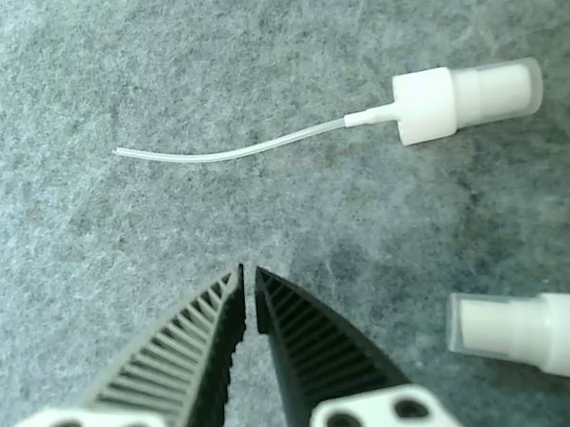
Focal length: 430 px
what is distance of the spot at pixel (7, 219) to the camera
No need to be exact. About 190 mm.
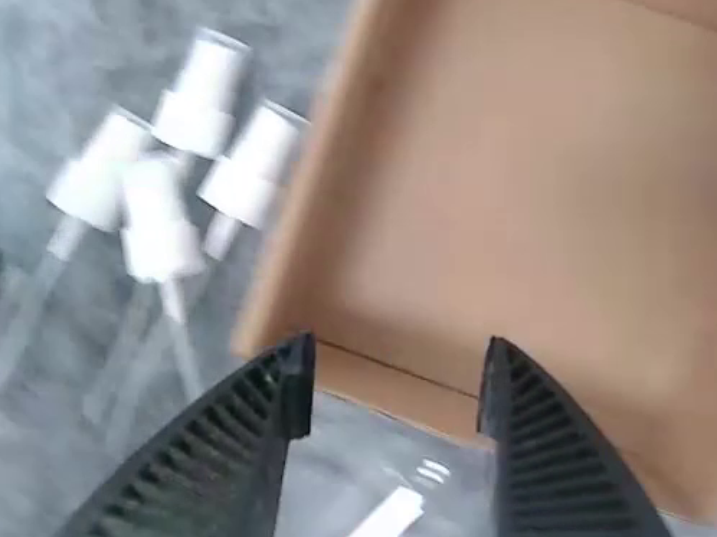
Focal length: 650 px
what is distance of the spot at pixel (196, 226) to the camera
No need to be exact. About 254 mm.
